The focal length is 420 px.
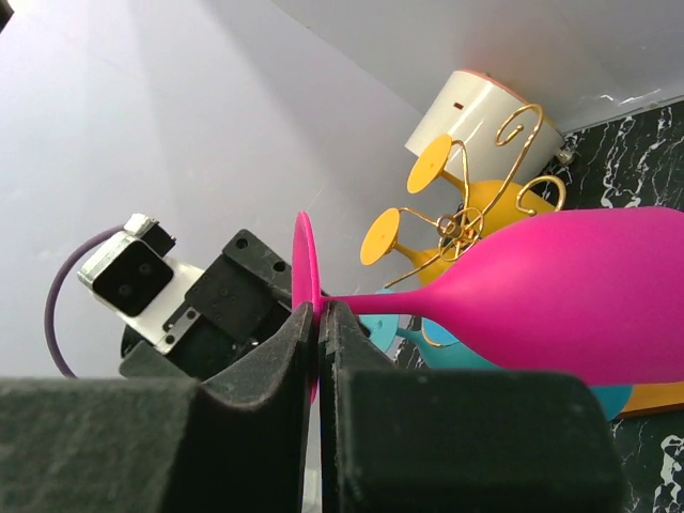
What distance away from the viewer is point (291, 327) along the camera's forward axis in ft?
0.363

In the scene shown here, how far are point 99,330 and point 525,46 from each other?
35.98 inches

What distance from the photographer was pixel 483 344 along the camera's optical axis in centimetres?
16.7

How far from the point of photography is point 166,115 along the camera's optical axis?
2.614 feet

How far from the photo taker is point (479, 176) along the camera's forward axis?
2.373 feet

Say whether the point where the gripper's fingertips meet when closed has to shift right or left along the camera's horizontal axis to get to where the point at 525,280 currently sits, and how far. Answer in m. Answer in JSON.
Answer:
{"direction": "right", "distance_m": 0.076}

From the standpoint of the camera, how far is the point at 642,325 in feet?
0.473

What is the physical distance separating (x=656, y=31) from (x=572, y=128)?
22.7cm

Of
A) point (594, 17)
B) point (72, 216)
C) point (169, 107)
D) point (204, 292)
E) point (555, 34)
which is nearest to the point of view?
point (204, 292)

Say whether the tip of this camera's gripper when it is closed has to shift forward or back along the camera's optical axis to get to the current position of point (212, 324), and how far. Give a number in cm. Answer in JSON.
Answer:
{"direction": "forward", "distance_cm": 12.4}

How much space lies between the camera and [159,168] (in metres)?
0.797

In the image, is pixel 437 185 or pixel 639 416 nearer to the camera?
pixel 639 416

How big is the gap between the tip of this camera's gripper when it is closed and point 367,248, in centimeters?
36.1

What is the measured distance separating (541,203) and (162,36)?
2.422ft

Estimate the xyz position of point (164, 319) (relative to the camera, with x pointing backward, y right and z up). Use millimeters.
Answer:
(-275, -118, -38)

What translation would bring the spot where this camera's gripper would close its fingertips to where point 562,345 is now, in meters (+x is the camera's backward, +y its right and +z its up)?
(-0.003, 0.088, -0.014)

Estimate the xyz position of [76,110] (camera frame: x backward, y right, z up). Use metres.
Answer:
(-0.740, -0.474, 0.267)

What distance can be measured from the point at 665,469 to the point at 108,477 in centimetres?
57.8

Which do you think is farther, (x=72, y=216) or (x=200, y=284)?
(x=72, y=216)

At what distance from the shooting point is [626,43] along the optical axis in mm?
628

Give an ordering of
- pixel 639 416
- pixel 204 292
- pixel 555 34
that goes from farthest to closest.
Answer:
pixel 555 34 → pixel 639 416 → pixel 204 292

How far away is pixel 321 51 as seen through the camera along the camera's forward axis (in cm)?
91.1

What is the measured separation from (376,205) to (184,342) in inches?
29.63

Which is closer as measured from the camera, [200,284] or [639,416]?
[200,284]

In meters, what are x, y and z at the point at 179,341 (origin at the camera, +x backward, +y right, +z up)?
(-0.261, -0.102, -0.050)

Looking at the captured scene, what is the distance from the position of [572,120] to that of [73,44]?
92.8cm

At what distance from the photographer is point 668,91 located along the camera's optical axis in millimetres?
653
